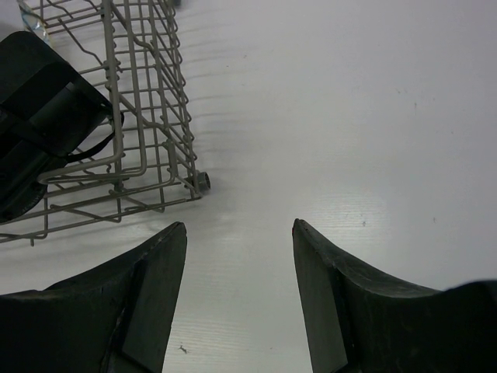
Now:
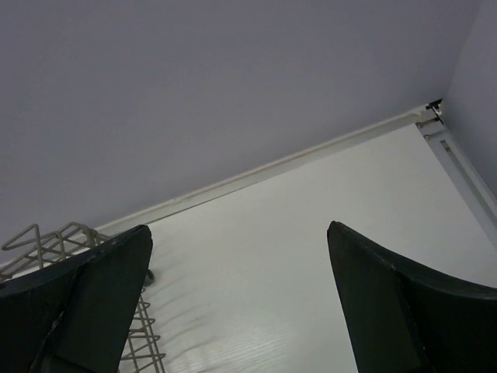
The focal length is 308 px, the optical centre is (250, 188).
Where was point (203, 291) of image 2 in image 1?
[234, 43]
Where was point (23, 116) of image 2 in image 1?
out of view
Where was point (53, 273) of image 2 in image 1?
on the gripper
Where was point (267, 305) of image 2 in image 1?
[304, 69]
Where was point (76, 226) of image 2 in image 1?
out of view
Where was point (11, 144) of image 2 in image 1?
out of view
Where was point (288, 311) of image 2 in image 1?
[325, 78]
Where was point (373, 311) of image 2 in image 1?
on the gripper
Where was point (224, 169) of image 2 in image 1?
out of view
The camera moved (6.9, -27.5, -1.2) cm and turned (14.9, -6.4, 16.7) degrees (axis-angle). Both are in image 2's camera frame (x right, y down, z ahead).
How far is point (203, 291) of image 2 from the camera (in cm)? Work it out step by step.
Same point in image 1: (234, 43)
Lens distortion: small
With the camera's turn undone = (234, 43) rotated by (-14.9, 6.4, -16.7) degrees = (241, 136)
Disparity in y = 136 − 291 = -155 px
Pixels from centre = 136 − 188 = -52 px
Depth = (focal length × move down − pixels from centre × move ahead) ÷ disparity = (308 × (-27.5) − (-52) × (-1.2)) ÷ (-155) = (-8470 − 62.4) ÷ (-155) = -8532.4 ÷ (-155) = 55.0 cm
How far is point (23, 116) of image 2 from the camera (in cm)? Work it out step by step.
Same point in image 1: out of view, so can't triangulate
Depth ≈ 37.4 cm
